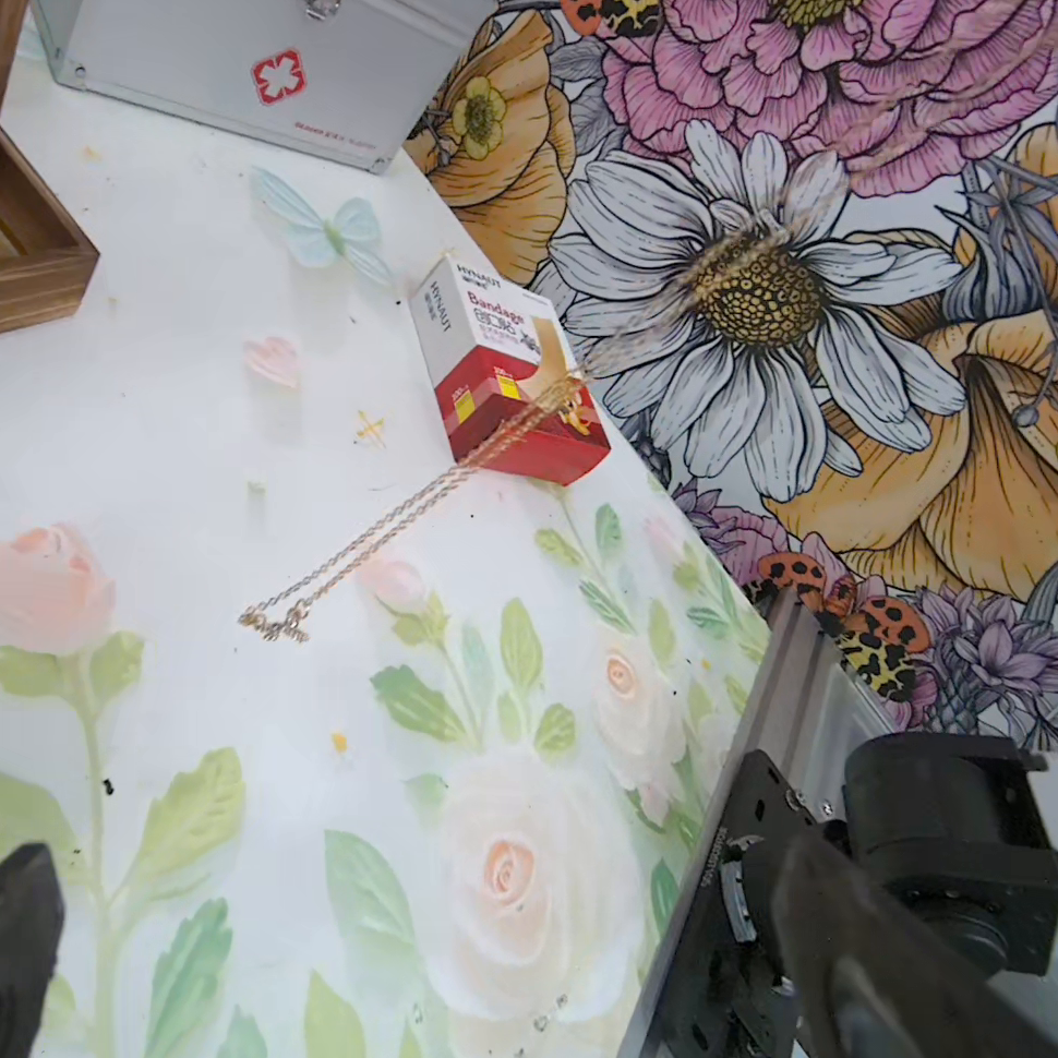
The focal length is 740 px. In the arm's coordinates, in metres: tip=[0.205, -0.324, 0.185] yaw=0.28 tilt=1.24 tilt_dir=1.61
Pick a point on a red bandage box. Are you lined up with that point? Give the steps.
Red bandage box: pixel (477, 317)
Spot straight below the gripper: (61, 1019)
Offset right in the picture ~ 0.140 m
Offset up in the picture ~ 0.356 m
Picture right, in the arm's axes = (cos(yaw), sin(yaw)) = (cos(0.28), sin(0.28)) = (0.961, 0.276)
Picture up, in the arm's axes = (-sin(yaw), cos(yaw)) = (-0.276, 0.961)
Move = offset right * picture right + offset up * picture up = 0.140 * (0.961, 0.276) + 0.356 * (-0.276, 0.961) = (0.036, 0.381) m
Goal = tip + move = (0.205, -0.324) + (0.036, 0.381) = (0.241, 0.057) m
Length of the move = sqrt(0.036**2 + 0.381**2) = 0.383 m
Lined up (within 0.02 m)? 0.383 >= 0.02, so no
